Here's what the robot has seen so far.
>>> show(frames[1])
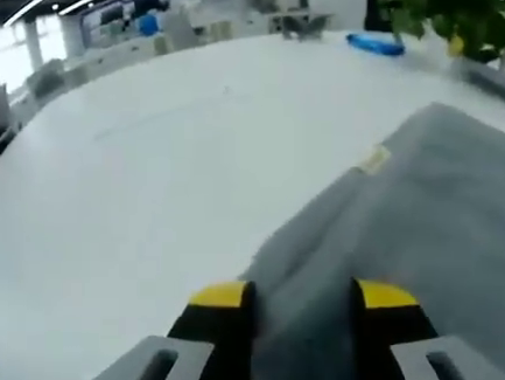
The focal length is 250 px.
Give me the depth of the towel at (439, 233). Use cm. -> approx. 12.9 cm
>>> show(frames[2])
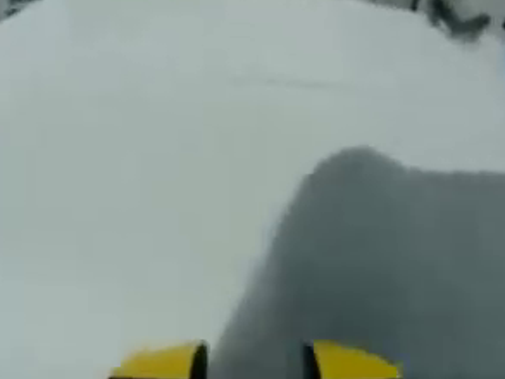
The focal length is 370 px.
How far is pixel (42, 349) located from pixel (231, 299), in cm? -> approx. 10.9 cm
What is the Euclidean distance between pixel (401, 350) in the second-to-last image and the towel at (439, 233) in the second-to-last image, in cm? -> approx. 11.1 cm
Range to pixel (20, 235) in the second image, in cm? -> approx. 21.2 cm
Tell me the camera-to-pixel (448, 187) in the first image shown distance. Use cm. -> approx. 15.5 cm
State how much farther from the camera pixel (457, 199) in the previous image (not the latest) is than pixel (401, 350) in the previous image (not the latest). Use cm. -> approx. 9.1 cm
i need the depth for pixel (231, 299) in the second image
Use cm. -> approx. 19.7 cm
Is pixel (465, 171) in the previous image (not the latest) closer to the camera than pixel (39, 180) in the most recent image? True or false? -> true
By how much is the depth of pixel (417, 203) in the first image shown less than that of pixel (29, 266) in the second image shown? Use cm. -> 4.3 cm
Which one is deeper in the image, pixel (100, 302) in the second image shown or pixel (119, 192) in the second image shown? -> pixel (119, 192) in the second image shown
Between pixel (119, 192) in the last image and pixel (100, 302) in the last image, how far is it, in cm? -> approx. 9.5 cm
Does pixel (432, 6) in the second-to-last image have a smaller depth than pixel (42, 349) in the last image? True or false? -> false
